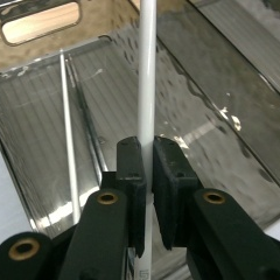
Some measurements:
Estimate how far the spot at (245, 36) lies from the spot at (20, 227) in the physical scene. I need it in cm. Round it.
35 centimetres
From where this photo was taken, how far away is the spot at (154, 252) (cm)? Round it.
22 centimetres
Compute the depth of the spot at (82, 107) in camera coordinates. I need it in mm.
268 millimetres
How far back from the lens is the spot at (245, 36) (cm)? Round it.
35 centimetres
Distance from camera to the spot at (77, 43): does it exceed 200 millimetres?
yes
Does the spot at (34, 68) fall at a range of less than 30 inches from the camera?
yes
